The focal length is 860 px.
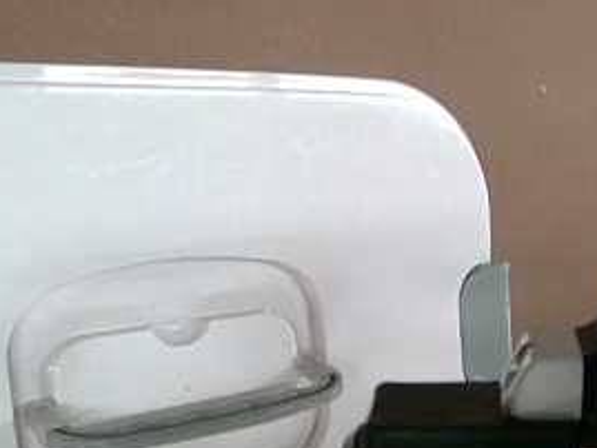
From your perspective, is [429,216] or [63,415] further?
[429,216]

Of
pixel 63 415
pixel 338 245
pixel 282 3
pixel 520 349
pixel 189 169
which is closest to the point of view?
pixel 520 349

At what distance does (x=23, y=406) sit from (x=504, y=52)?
1.387 feet

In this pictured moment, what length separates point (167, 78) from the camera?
13.22 inches

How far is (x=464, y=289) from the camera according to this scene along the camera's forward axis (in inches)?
15.66

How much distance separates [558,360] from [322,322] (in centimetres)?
24.2

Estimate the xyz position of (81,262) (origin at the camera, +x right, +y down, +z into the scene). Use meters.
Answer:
(-0.075, 0.014, 0.319)

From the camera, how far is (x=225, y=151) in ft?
1.133

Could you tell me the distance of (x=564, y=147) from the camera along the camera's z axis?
632 mm

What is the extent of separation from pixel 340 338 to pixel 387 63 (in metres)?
0.246

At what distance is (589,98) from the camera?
2.115 ft

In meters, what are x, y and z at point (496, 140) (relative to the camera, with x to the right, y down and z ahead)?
(0.139, -0.059, 0.602)

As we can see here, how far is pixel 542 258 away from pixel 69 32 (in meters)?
0.351

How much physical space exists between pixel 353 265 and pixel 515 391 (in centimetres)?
24.3

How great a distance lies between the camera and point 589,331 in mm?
132

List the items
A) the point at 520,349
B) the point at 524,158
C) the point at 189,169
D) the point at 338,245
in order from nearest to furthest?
the point at 520,349
the point at 189,169
the point at 338,245
the point at 524,158

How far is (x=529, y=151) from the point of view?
61.7 cm

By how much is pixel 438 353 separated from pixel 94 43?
0.240 metres

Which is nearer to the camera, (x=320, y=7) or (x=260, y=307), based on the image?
(x=260, y=307)

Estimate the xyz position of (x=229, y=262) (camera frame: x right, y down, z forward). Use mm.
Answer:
(-26, 16, 349)

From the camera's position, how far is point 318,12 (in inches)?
21.16

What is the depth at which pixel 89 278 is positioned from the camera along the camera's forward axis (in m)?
0.322
